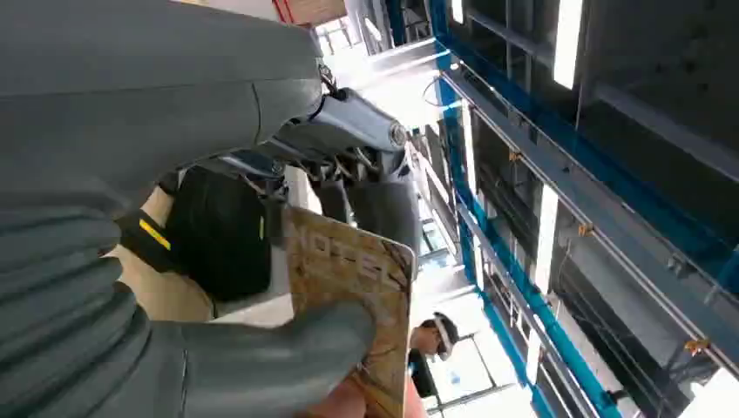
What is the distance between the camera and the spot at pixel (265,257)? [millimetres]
643
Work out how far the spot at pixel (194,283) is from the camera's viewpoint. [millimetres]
603
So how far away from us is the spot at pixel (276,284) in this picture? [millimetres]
648
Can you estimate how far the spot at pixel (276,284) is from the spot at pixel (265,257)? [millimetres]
51
